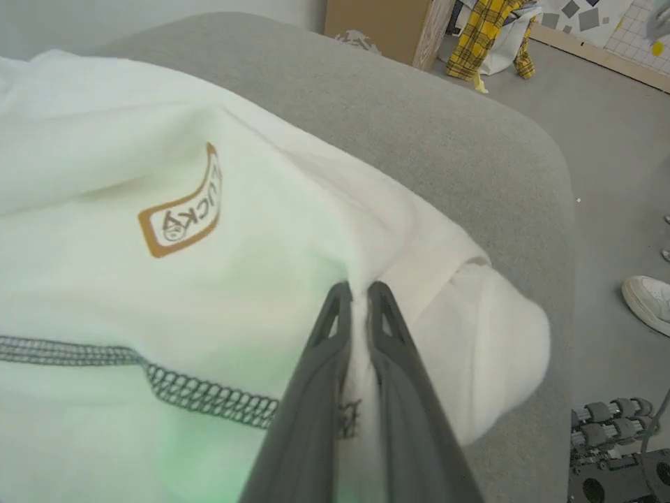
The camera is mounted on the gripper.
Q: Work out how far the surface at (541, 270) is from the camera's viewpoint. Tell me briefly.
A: Maybe 22.7 centimeters.
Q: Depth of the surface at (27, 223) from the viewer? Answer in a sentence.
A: It's about 18.6 centimeters away.
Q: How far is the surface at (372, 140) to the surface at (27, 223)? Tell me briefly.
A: 22.4 centimeters or so.
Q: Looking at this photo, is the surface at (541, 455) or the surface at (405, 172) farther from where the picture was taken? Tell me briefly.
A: The surface at (405, 172), by depth.
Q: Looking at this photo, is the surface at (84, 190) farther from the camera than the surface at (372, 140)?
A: nope
